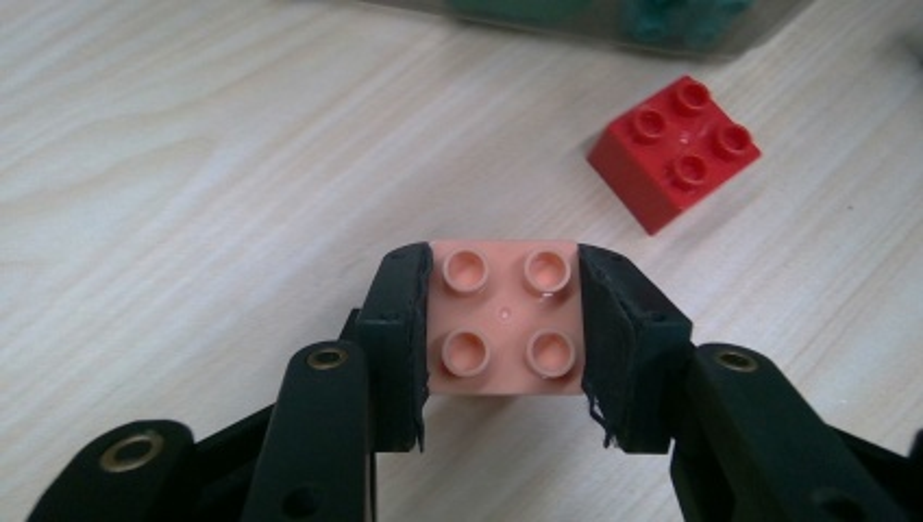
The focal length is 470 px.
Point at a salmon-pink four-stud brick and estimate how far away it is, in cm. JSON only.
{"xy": [503, 320], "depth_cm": 9.6}
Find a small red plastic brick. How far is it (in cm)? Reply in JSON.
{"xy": [673, 146], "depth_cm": 12.8}
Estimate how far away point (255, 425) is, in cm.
6.9
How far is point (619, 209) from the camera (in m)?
0.142
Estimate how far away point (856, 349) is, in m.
0.134
